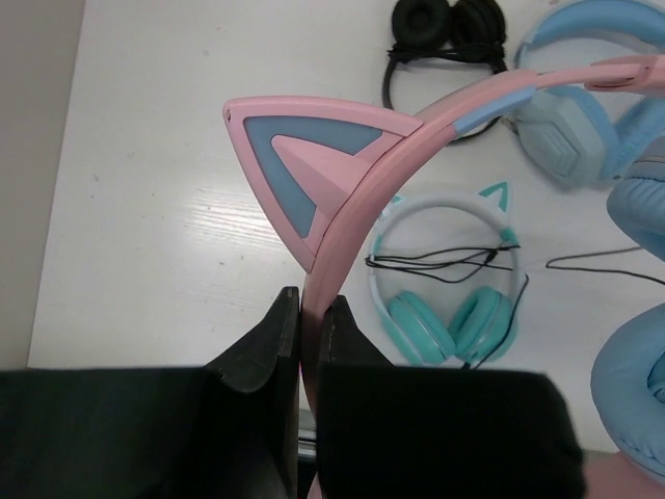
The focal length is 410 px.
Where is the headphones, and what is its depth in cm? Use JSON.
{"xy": [568, 135], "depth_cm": 41.7}
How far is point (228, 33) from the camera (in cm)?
49.3
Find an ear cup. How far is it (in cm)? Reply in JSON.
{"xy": [421, 21], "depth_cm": 45.9}
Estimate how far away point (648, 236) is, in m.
0.138
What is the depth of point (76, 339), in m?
0.488
